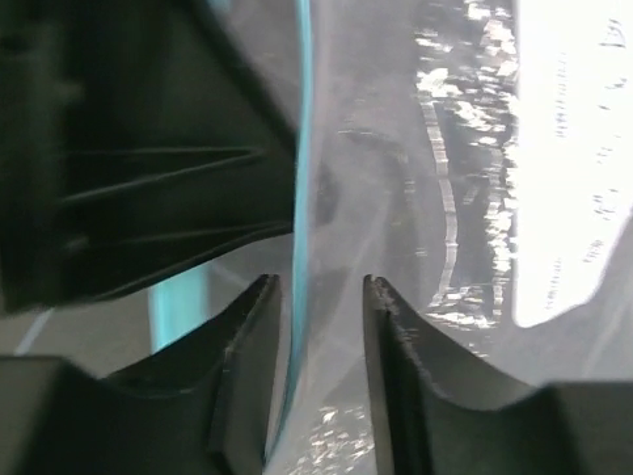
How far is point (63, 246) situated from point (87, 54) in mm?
32

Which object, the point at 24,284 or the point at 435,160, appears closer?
the point at 24,284

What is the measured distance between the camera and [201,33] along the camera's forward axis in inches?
3.66

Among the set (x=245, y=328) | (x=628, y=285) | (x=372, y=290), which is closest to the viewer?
(x=245, y=328)

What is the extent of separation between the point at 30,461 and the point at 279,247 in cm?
23.8

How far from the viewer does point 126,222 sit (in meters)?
0.107

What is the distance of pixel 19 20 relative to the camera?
65 mm

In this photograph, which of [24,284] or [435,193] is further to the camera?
[435,193]

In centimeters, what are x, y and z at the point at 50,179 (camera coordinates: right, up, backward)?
(-4.1, 0.9, -7.9)

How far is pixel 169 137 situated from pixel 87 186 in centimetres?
2.0

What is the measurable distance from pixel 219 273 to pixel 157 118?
17.6 cm

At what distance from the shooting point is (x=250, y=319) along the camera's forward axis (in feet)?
0.351

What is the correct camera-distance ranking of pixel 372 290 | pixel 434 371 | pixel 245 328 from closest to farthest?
pixel 434 371, pixel 245 328, pixel 372 290

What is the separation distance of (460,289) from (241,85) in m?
0.198

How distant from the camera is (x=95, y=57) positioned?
86 millimetres

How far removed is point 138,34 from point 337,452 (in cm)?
22.7

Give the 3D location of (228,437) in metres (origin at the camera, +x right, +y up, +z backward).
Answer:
(-0.012, -0.027, -0.070)

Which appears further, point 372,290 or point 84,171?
point 372,290

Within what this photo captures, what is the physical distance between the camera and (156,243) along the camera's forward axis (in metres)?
0.113

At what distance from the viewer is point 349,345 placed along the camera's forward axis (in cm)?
26.5

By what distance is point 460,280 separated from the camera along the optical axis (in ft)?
0.889

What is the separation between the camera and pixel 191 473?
0.059 m

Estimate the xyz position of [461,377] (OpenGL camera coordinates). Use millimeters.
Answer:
(23, -22, -80)
